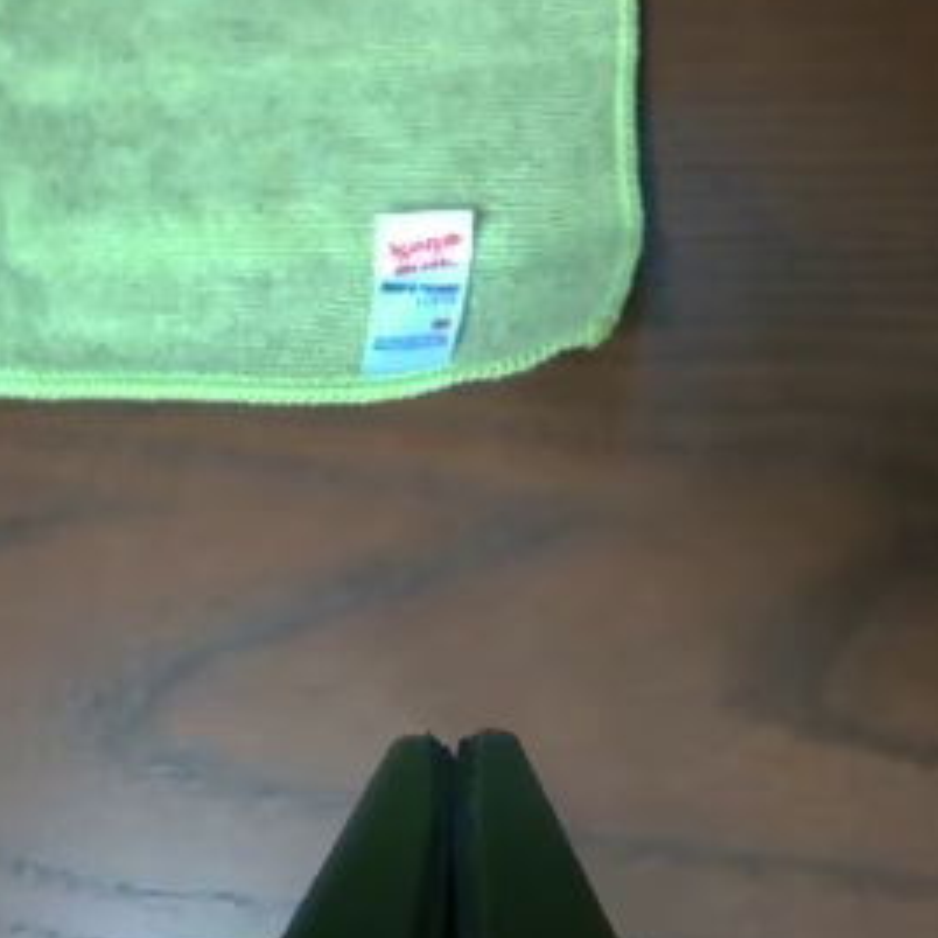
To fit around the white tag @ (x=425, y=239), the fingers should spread 19 mm.
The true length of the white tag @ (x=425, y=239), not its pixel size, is 35 mm.
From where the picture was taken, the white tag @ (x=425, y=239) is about 246 mm away.
